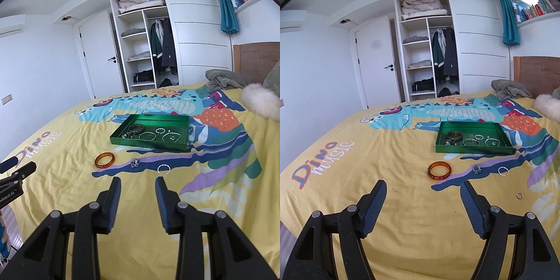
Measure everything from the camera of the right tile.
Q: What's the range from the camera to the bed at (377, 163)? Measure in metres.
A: 0.478 metres.
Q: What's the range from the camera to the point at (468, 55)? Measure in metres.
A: 1.338 metres.
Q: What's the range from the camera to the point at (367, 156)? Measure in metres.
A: 0.532 metres.
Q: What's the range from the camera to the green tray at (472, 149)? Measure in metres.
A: 0.447 metres.
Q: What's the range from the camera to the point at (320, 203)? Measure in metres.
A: 0.297 metres.
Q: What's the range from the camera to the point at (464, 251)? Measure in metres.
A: 0.185 metres.
